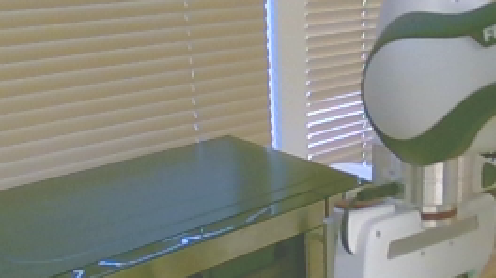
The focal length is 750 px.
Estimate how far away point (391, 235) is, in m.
0.601
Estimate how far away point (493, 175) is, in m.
0.675
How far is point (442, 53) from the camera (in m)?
0.460
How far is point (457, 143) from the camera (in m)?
0.478
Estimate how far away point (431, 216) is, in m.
0.627
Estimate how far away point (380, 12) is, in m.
0.603
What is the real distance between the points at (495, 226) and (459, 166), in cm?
12.2
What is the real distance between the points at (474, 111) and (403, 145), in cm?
5.6
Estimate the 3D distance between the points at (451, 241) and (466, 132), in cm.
21.0
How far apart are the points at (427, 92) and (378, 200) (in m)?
0.150
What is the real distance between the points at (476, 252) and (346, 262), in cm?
16.3
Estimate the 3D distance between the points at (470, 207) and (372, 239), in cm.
12.6
